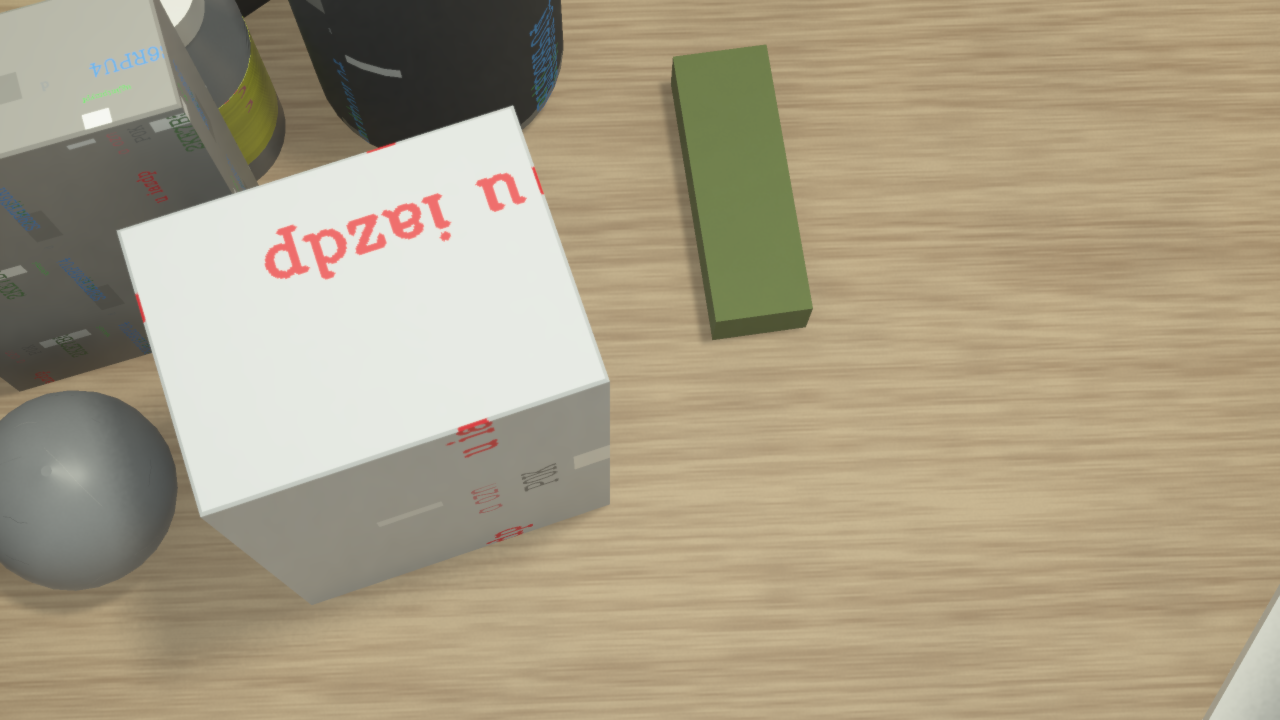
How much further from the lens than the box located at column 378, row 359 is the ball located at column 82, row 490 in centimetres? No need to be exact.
about 10 cm
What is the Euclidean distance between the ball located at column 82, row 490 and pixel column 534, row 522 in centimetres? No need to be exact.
about 13 cm
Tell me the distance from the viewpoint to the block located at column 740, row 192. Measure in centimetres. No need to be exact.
about 57 cm
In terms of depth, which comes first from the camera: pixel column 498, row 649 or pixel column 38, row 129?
pixel column 38, row 129
